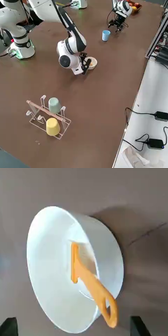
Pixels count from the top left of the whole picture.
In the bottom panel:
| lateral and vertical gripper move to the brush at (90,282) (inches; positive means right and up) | (0.5, 1.3) |
